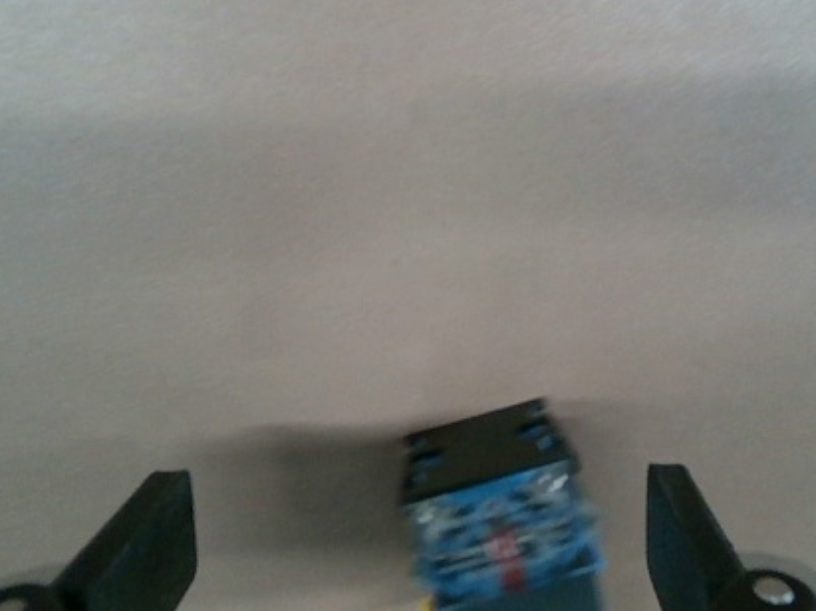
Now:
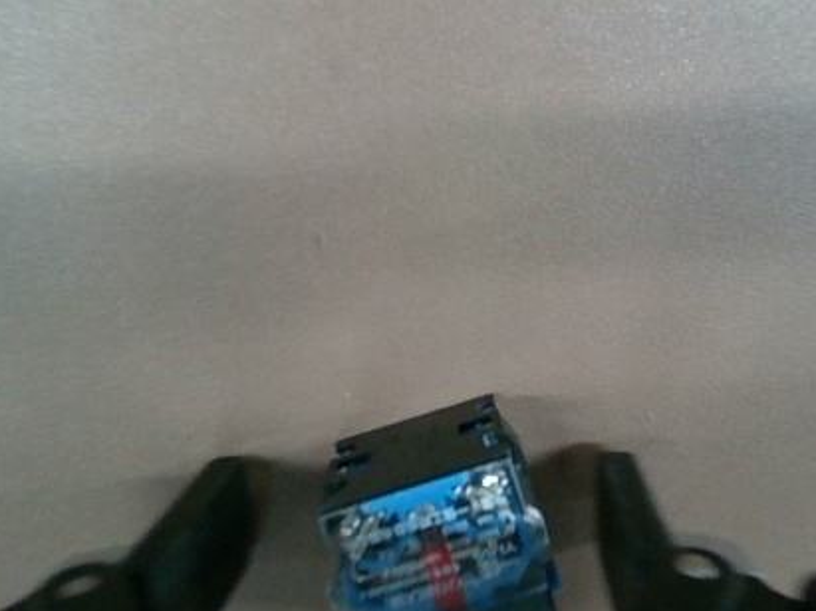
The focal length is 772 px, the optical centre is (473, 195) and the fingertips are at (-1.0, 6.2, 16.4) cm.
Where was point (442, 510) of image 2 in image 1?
[506, 503]
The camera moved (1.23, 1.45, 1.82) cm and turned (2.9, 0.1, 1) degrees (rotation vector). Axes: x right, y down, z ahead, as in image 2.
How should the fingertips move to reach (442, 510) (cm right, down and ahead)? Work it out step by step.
In image 1: (506, 503)
Lens distortion: small
Corrected for the turn = (506, 503) rotated by (-2.9, -0.1, -1) degrees = (511, 549)
Parallax in x = 511 − 442 = 69 px
Pixels from centre = 511 − 473 = 38 px
Depth = (focal length × move right − pixels from centre × move ahead) / parallax = (772 × 1.23 − 38 × 1.82) / 69 = (949.56 − 69.16) / 69 = 880.4 / 69 = 12.8 cm
Right of the camera = (x − centre x) × depth / focal length = (442 − 473) × 12.8 / 772 = -0.5 cm
Down from the camera = (y − centre y) × depth / focal length = (510 − 195) × 12.8 / 772 = 5.2 cm
Offset = (right, down, depth) − fingertips = (-0.5, 5.2, 12.8) − (-1.0, 6.2, 16.4) = (0.5, -1.0, -3.6) cm
Would the fingertips close on that exact spot? maybe
